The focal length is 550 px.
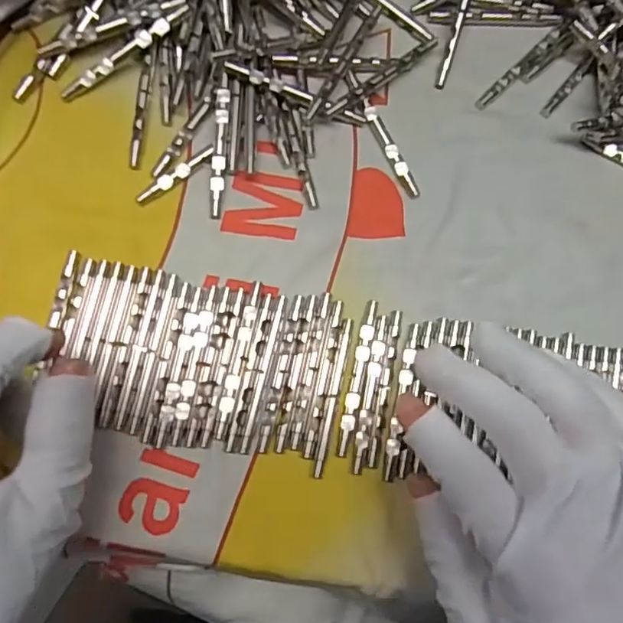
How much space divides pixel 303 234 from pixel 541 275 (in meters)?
0.114

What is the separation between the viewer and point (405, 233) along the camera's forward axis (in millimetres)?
256

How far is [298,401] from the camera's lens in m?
0.236

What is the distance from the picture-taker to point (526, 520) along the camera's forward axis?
172mm

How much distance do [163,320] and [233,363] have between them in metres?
0.035

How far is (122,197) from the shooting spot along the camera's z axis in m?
0.245

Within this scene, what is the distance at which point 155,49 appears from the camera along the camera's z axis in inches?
9.88

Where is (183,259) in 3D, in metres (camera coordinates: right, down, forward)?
(-0.057, -0.023, 0.244)

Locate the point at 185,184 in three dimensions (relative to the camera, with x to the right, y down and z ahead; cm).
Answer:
(-5.7, -5.7, 24.9)

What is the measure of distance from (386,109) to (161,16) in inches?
4.33

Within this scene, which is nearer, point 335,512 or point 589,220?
point 335,512

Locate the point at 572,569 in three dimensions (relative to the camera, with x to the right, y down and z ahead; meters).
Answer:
(0.078, 0.077, 0.165)

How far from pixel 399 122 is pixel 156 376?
0.531 ft

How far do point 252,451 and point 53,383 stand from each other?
0.086m

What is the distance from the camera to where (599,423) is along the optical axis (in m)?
0.187

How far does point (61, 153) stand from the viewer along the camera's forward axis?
24.7cm

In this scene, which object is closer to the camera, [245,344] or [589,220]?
[245,344]

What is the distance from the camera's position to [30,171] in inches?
9.61

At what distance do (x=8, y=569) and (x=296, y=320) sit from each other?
0.444 ft

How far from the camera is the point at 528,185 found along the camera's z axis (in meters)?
0.263
